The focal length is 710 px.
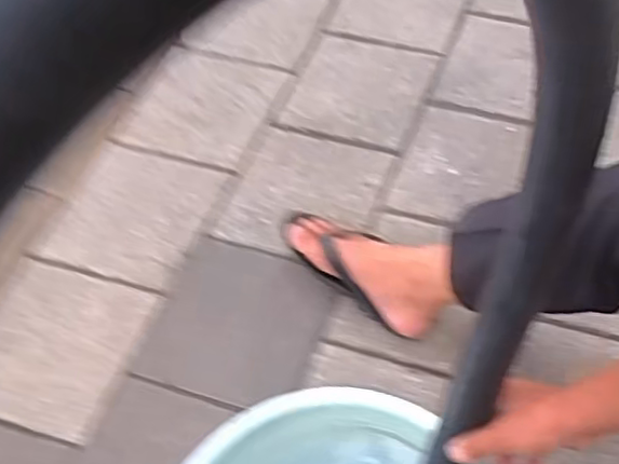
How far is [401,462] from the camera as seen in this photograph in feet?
2.723

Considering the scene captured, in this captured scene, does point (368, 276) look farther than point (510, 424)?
Yes

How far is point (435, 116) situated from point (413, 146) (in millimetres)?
76

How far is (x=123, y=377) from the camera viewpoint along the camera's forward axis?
1.037 m

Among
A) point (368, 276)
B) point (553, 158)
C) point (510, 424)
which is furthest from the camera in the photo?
point (368, 276)

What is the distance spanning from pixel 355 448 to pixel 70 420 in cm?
43.0

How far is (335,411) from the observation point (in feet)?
2.692

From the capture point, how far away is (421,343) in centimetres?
99.3

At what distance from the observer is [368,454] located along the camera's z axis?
832 mm

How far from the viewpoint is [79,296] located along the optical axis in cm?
113.0

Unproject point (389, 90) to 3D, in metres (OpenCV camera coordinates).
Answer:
(0.149, -0.251, 1.289)

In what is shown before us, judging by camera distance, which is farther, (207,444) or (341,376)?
(341,376)

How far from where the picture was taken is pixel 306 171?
121.9 centimetres

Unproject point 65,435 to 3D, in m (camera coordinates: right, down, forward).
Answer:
(-0.332, 0.285, 1.011)

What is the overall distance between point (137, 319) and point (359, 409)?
16.78 inches

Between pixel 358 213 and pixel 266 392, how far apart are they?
33.2 centimetres

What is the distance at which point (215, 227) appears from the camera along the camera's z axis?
116.9 cm

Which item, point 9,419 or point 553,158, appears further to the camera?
point 9,419

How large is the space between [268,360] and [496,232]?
0.388m

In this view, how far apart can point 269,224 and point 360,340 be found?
26.2 centimetres

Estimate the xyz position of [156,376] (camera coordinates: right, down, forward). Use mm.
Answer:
(-214, 209, 1037)

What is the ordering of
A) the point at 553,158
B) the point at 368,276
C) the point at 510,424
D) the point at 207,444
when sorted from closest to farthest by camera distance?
the point at 553,158 → the point at 510,424 → the point at 207,444 → the point at 368,276

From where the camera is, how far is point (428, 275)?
0.924 meters
